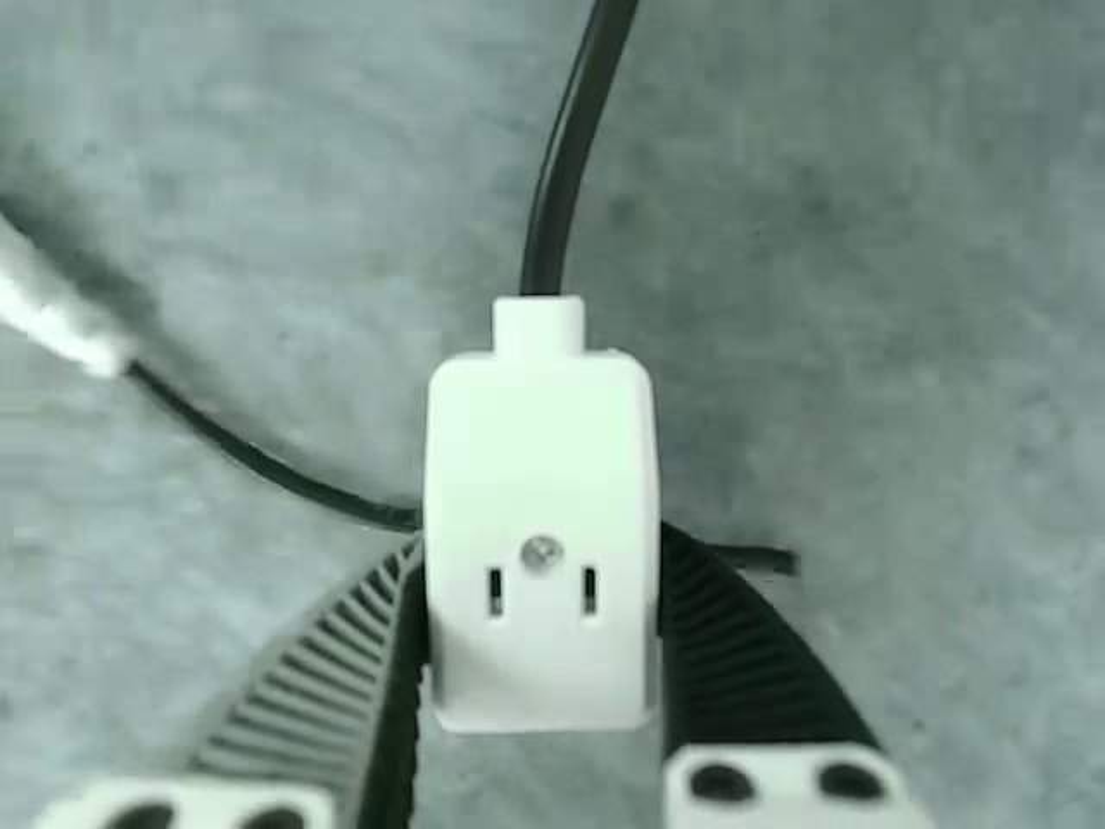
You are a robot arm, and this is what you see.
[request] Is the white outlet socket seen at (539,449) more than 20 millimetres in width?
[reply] Yes.
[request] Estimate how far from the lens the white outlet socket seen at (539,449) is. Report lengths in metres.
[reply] ~0.103 metres.
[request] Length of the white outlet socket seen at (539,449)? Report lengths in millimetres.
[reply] ~57 millimetres.
